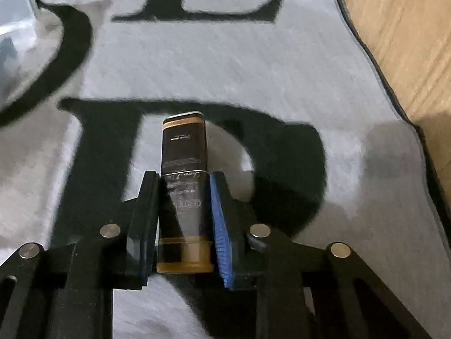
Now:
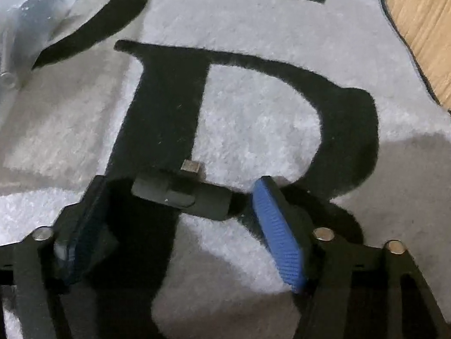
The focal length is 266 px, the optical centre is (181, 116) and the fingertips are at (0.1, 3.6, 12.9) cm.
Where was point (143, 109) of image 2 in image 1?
[79, 171]
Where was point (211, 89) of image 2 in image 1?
[141, 144]
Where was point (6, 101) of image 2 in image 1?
out of view
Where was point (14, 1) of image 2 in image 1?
out of view
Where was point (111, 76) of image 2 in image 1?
[52, 139]
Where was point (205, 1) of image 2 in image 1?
[145, 41]
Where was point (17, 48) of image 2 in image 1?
out of view
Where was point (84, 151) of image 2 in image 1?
[31, 214]
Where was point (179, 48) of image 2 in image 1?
[113, 102]
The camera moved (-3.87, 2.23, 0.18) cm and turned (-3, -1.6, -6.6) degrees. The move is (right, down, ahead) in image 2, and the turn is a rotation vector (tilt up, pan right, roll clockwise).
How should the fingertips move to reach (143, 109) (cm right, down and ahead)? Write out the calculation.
Match in image 1: (79, 171)
Lens distortion: too large to triangulate
Depth by eye: about 15.2 cm
Right of the camera = (x - centre x) * depth / focal length = (143 - 181) * 15.2 / 266 = -2.2 cm
Down from the camera = (y - centre y) * depth / focal length = (109 - 116) * 15.2 / 266 = -0.4 cm
From the fingertips = (right, down, depth) - fingertips = (-2.2, -0.4, 15.2) - (0.1, 3.6, 12.9) = (-2.3, -4.0, 2.3) cm
Between the fingers? no
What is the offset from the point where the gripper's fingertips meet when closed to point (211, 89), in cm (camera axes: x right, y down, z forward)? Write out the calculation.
Match in image 1: (141, 144)
Lens distortion: small
Corrected for the turn = (141, 144) rotated by (3, 1.6, 6.6) degrees = (147, 126)
Parallax in x = 147 - 211 = -64 px
Pixels from centre = 147 - 181 = -34 px
Depth = (focal length * move right - pixels from centre * move ahead) / parallax = (266 * (-3.87) - (-34) * 0.18) / (-64) = (-1029.42 - (-6.12)) / (-64) = -1023.3 / (-64) = 16.0 cm
Right of the camera = (x - centre x) * depth / focal length = (211 - 181) * 16.0 / 266 = 1.8 cm
Down from the camera = (y - centre y) * depth / focal length = (89 - 116) * 16.0 / 266 = -1.6 cm
From the fingertips = (right, down, depth) - fingertips = (1.8, -1.6, 16.0) - (0.1, 3.6, 12.9) = (1.7, -5.2, 3.1) cm
Between the fingers? no
